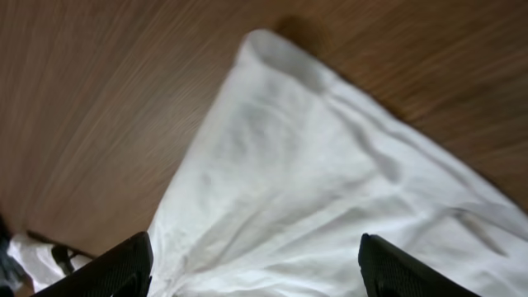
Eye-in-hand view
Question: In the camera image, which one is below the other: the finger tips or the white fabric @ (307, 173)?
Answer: the finger tips

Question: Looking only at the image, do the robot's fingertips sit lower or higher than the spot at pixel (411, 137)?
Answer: lower

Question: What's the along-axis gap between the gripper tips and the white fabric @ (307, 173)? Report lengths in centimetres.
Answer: 7.8

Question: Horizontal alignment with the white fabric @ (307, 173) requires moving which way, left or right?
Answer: right

